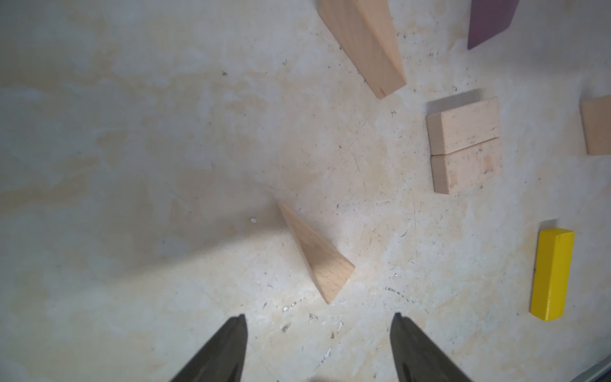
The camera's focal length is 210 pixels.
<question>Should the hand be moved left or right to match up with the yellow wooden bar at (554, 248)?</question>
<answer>right</answer>
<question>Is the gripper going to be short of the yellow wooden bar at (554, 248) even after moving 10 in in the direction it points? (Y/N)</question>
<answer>N.</answer>
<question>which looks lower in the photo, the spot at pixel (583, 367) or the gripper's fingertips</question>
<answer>The spot at pixel (583, 367).</answer>
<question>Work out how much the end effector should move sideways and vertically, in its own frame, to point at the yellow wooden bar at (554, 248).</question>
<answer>9.6 in to the right / 1.9 in down.</answer>
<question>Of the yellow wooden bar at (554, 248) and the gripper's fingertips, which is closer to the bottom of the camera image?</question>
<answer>The gripper's fingertips.</answer>
